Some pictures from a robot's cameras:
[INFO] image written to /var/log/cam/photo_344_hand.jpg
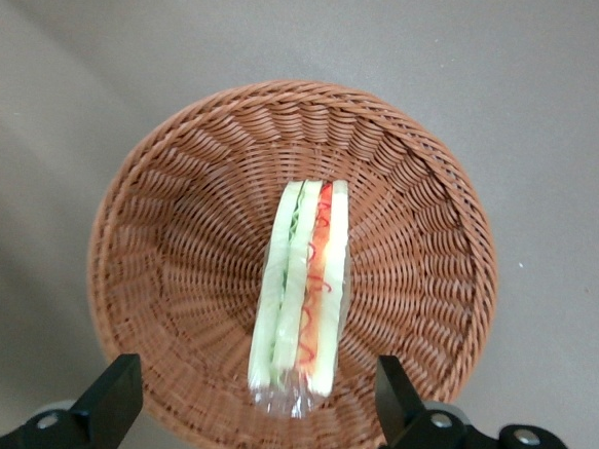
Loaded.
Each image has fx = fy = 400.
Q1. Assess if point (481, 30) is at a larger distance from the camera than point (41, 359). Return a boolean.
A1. false

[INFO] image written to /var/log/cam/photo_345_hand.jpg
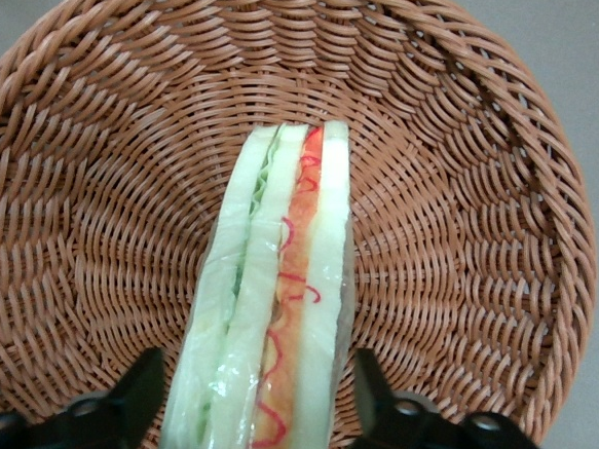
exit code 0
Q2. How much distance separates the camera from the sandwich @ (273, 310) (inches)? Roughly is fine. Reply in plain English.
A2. Looks like 5 in.

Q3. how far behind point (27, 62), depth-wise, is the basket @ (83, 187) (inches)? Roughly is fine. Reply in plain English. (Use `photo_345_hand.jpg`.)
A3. Something like 2 in.

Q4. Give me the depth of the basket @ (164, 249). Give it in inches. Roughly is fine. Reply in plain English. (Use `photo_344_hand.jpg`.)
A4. The depth is 13 in.

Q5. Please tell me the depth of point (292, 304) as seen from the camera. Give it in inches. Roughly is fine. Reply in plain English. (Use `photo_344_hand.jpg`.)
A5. 9 in from the camera.

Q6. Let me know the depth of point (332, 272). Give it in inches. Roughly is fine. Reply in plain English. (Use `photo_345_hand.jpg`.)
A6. I'd say 5 in.

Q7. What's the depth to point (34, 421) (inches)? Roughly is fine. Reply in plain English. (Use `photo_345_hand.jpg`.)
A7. 8 in, roughly.

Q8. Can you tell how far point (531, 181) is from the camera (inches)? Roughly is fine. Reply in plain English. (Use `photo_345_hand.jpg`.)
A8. I'd say 7 in.

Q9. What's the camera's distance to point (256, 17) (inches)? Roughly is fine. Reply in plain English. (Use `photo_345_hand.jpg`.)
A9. Close to 7 in.

